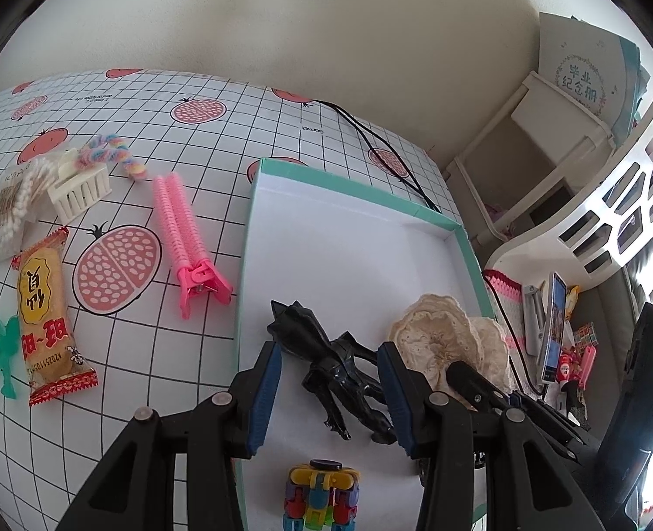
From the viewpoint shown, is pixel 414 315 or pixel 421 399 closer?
pixel 421 399

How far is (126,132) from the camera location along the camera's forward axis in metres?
0.193

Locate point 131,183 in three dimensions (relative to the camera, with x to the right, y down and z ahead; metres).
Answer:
(-0.160, -0.070, 0.170)

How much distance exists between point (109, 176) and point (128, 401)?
0.179m

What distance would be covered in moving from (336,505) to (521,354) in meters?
0.305

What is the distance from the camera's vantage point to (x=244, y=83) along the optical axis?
32.1 cm

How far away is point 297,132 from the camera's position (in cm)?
29.8

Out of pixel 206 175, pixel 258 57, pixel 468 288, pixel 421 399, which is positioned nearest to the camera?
pixel 421 399

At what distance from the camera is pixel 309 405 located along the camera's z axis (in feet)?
0.476

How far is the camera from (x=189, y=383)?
0.411 ft

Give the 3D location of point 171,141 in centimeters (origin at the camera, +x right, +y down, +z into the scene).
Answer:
(-15.1, -12.4, 21.1)

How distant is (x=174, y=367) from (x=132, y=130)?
9.48 inches

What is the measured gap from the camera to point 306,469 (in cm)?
10.4

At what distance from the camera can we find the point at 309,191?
0.749 ft

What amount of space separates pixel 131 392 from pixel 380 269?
20.7 cm

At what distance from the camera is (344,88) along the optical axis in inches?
15.78

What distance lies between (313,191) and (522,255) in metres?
0.296

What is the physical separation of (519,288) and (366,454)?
35.2 centimetres

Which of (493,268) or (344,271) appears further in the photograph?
(493,268)

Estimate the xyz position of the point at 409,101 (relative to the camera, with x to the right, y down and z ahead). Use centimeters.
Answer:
(15.4, -30.8, 41.6)

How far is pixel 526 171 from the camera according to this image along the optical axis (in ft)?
1.537

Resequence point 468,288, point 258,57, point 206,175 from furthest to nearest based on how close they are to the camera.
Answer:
point 258,57
point 468,288
point 206,175

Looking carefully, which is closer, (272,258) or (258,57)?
(272,258)
